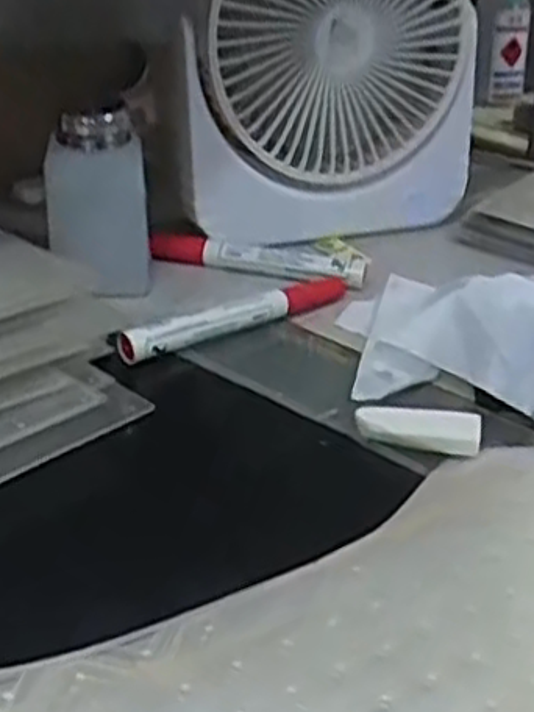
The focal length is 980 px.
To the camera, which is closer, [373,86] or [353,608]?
[353,608]

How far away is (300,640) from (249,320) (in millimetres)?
242

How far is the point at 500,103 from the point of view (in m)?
0.930

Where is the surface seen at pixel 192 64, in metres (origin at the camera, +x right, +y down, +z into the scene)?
(-0.041, -0.164, 0.574)

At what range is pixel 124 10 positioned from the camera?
704 millimetres

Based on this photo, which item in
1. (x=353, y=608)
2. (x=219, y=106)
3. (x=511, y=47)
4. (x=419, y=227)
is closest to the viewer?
(x=353, y=608)

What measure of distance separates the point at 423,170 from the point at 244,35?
0.463 feet

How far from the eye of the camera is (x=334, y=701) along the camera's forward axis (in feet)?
0.981

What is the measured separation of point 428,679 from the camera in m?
0.309

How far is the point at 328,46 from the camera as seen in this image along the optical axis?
577mm

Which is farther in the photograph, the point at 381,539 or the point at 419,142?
the point at 419,142

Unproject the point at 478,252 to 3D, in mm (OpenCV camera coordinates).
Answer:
(142, -70, 660)

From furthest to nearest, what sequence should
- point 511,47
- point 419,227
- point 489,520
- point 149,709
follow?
point 511,47
point 419,227
point 489,520
point 149,709

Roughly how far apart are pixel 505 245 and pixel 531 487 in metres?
0.282

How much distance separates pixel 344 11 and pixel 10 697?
1.471 feet

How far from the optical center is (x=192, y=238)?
2.009ft

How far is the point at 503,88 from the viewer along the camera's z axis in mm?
928

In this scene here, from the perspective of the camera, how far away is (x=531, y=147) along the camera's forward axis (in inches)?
30.80

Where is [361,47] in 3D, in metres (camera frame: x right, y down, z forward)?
(0.057, -0.184, 0.604)

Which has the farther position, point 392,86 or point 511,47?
point 511,47

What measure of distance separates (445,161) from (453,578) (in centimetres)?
36.2

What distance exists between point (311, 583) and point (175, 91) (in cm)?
34.6

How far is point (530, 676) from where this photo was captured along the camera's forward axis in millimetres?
308
